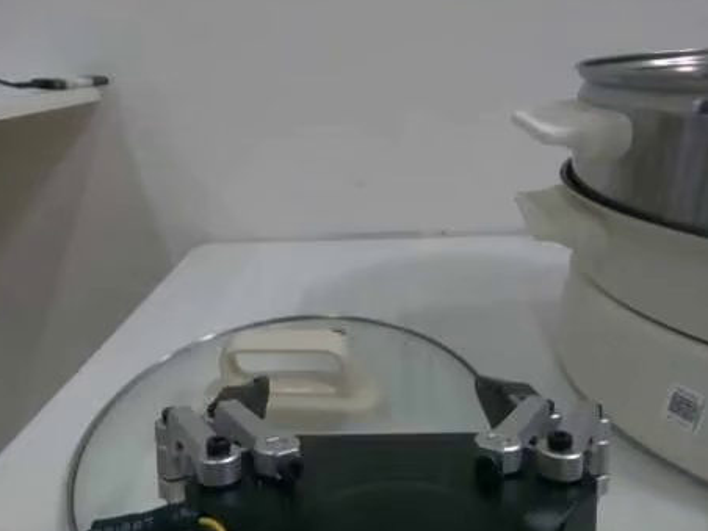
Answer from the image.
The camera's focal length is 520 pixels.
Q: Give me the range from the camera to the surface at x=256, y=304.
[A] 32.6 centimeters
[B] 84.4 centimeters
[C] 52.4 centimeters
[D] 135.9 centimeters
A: C
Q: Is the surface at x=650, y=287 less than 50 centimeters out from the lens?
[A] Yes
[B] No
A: A
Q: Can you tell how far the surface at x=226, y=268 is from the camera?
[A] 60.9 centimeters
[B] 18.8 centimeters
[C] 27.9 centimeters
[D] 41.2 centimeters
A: A
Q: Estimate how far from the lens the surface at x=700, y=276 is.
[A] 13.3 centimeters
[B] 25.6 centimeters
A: B
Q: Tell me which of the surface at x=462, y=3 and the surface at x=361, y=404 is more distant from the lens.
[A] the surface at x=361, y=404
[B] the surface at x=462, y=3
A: B
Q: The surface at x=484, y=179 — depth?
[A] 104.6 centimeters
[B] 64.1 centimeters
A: B
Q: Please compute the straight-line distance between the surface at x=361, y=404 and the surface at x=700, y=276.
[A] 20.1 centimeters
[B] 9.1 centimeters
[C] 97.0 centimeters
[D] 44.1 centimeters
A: A
